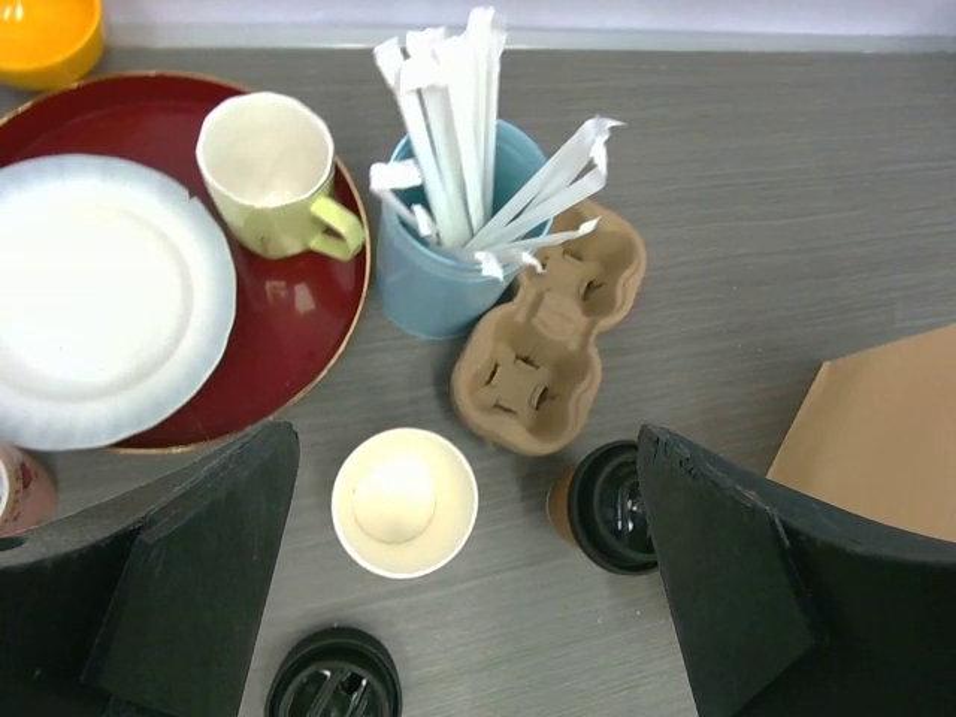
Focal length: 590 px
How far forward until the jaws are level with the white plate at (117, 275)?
approximately 24.1 centimetres
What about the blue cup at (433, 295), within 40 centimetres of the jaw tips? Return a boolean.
true
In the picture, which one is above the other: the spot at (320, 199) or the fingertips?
the spot at (320, 199)
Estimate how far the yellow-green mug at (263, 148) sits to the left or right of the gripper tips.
left by 14.5 centimetres
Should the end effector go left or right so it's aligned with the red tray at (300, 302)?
left
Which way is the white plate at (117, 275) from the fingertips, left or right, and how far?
left by 26.0 centimetres
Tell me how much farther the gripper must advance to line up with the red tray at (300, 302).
approximately 25.2 centimetres
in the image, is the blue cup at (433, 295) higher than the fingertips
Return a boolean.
true
